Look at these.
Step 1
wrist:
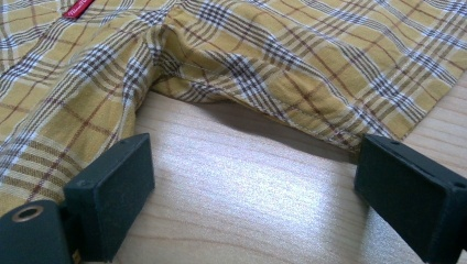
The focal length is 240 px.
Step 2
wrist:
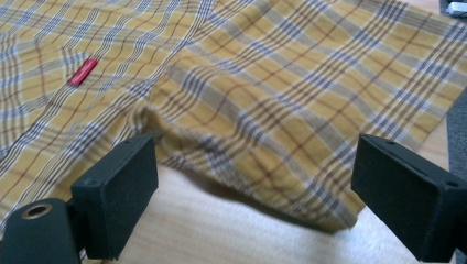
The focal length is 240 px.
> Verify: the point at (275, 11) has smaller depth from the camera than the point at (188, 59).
No.
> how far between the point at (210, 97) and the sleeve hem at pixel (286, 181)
2.5 inches.
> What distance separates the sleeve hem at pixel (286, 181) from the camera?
4.3 inches.
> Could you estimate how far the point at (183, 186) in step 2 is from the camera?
5.2 inches.
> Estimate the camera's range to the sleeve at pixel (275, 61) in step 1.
4.4 inches.
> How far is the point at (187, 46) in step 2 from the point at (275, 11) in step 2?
3.0 inches.
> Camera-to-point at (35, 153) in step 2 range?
5.7 inches.
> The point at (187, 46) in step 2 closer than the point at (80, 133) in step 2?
No.
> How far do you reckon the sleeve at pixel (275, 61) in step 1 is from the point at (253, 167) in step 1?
2.0 inches.
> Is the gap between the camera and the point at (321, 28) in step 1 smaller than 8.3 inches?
Yes.
